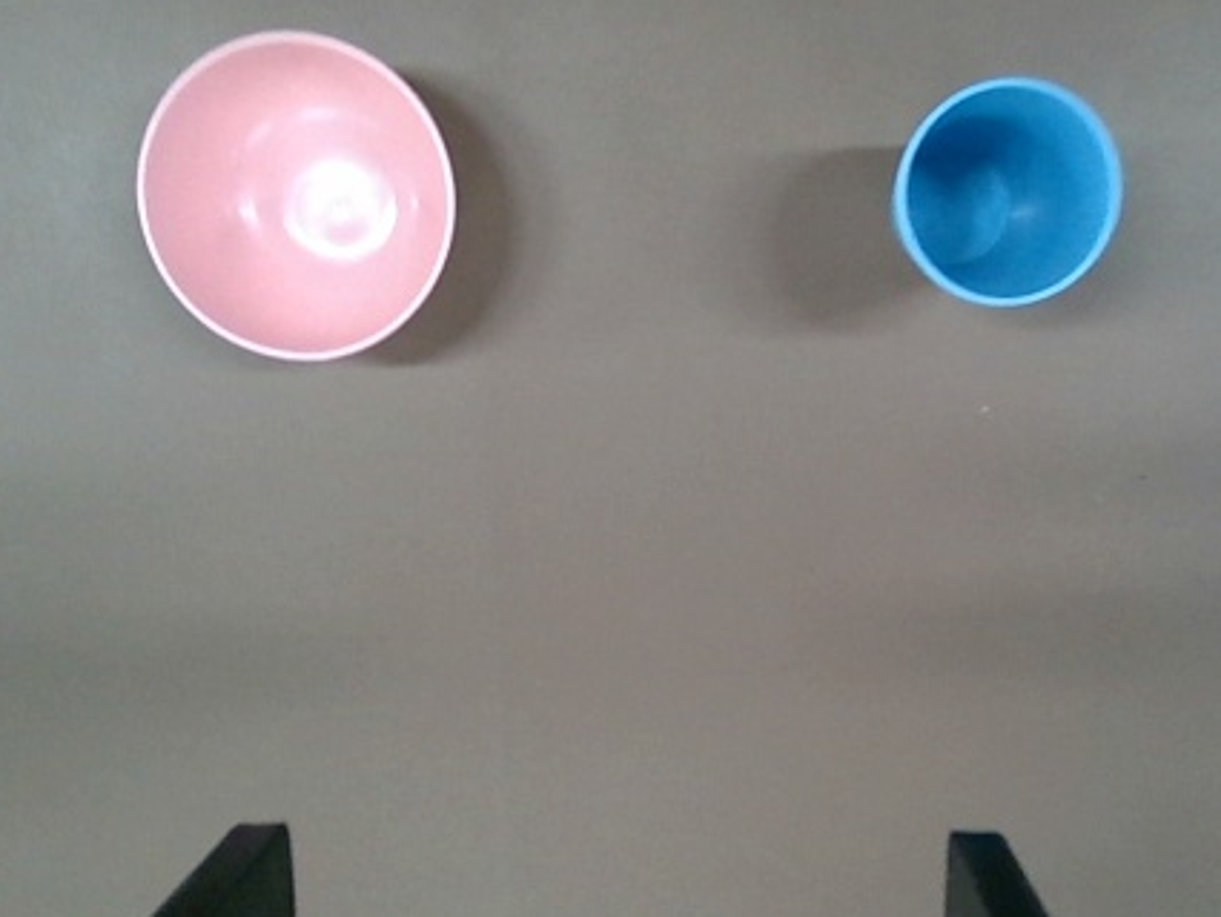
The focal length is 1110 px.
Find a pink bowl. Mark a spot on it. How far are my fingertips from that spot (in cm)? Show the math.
Where the fingertips would meet: at (630, 855), depth ≈ 16.4 cm
Pink bowl: at (290, 173), depth ≈ 50.8 cm
Forward = object depth - fingertip depth = 50.8 - 16.4 = 34.4 cm
Right of the fingertips ≈ -17.9 cm
Down from the fingertips ≈ -18.8 cm
Total distance = √(forward² + right² + down²) = √(34.4² + (-17.9)² + (-18.8)²) = 43.1 cm
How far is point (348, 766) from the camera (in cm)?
56.9
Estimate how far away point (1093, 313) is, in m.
0.52
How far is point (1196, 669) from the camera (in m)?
0.55
